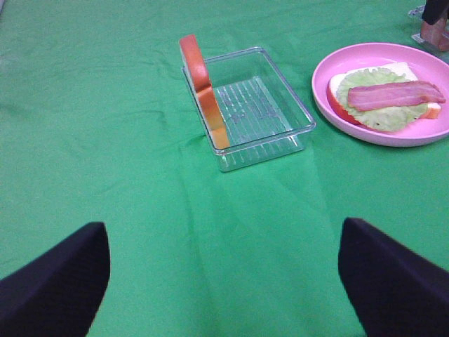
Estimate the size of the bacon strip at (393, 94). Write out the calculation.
True size ≈ 12.8 cm
Edges: (348, 100), (438, 90)
Apparent size = √((438 − 348)² + (100 − 90)²) = 91 px
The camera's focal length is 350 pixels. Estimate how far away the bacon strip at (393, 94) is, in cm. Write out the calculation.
Depth = focal length × true size / apparent size = 350 × 12.8 / 91 = 49.2 cm
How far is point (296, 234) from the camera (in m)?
0.387
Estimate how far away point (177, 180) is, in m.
0.447
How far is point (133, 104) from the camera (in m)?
0.551
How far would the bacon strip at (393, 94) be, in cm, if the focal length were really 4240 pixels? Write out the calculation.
Depth = focal length × true size / apparent size = 4240 × 12.8 / 91 = 596.4 cm
